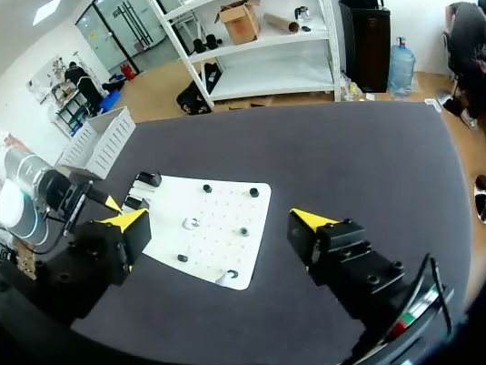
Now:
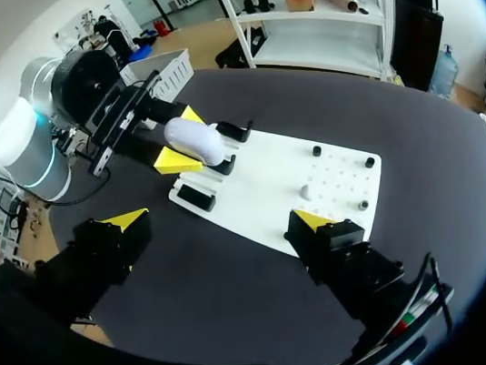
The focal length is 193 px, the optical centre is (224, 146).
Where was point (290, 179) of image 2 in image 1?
[187, 214]
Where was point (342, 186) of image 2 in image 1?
[227, 215]
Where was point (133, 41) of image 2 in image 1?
[103, 87]
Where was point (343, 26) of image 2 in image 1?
[293, 47]
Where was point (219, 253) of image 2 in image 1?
[143, 272]
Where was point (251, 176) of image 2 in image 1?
[161, 213]
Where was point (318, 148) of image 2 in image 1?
[207, 186]
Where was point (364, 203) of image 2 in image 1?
[243, 230]
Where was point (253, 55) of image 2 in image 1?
[210, 92]
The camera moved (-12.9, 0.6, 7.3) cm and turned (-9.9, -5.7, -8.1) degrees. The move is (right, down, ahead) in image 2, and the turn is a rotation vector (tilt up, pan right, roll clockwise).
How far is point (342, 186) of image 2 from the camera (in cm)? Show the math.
Match in image 1: (227, 215)
Lens distortion: too large to triangulate
Estimated depth ≈ 21.0 cm
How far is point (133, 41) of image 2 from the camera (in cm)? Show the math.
Match in image 1: (103, 87)
Lens distortion: too large to triangulate
Estimated depth ≈ 359.6 cm
